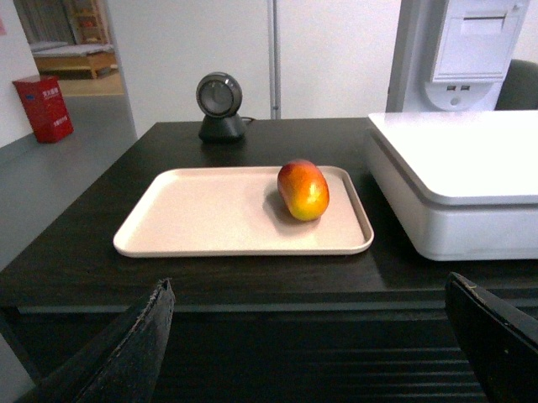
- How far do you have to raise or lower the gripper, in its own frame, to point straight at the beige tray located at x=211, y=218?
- 0.169 m down
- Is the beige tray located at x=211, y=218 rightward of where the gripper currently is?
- nope
